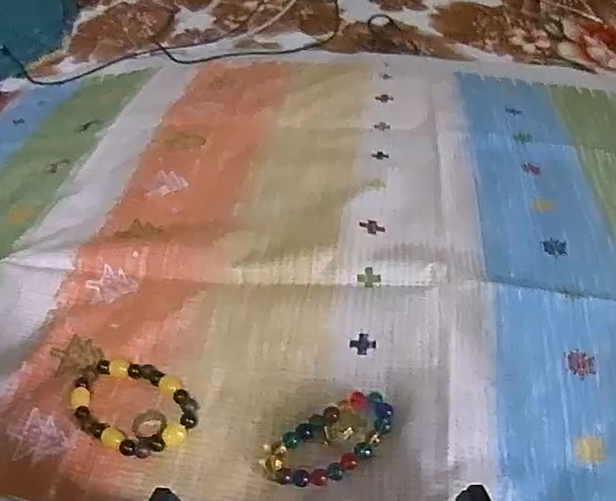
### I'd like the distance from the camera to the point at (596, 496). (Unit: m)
Somewhere near 0.254 m.

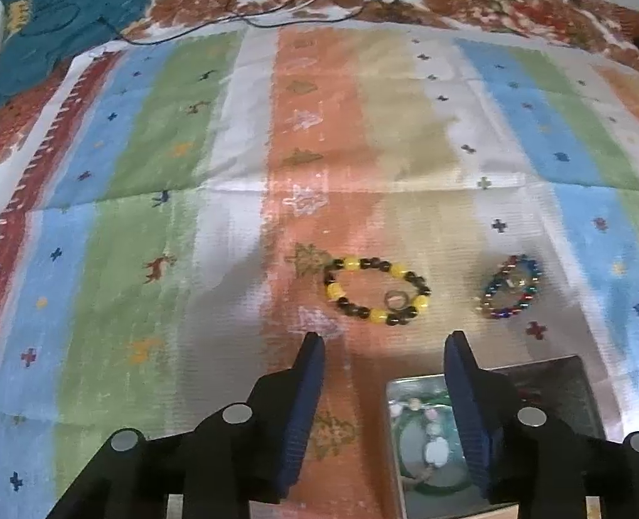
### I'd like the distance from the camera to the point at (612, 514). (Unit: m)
Somewhere near 0.046 m.

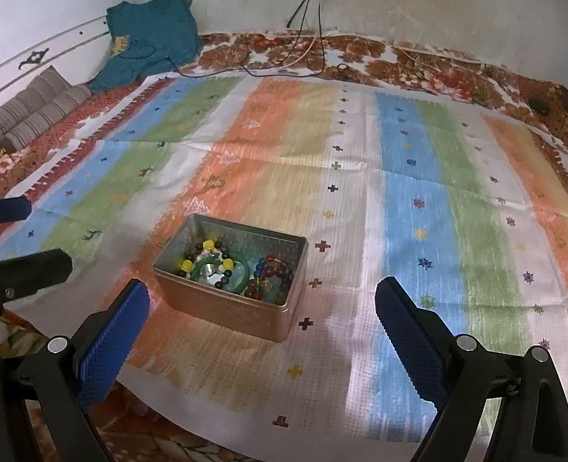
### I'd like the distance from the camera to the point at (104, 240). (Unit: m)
Somewhere near 0.371 m.

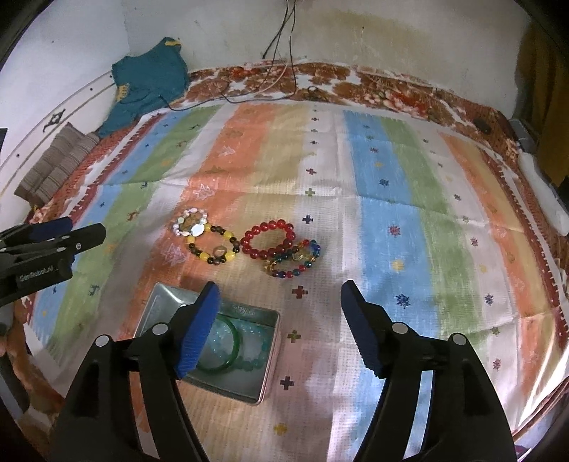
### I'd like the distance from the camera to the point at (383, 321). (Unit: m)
Somewhere near 0.081 m.

